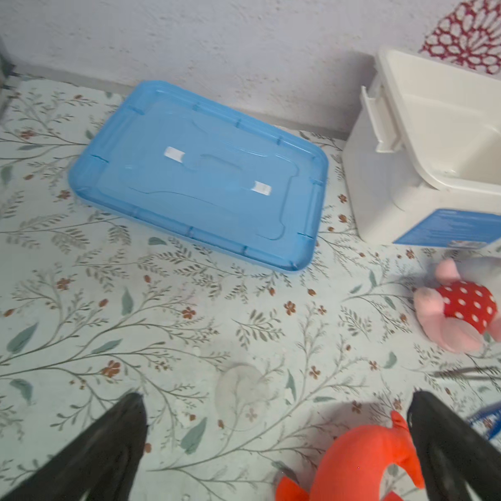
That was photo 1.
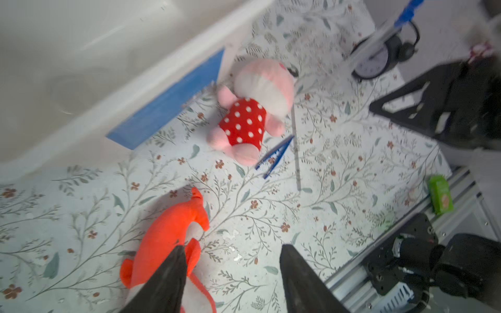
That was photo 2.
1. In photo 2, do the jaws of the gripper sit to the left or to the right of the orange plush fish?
Right
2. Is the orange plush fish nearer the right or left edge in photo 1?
Right
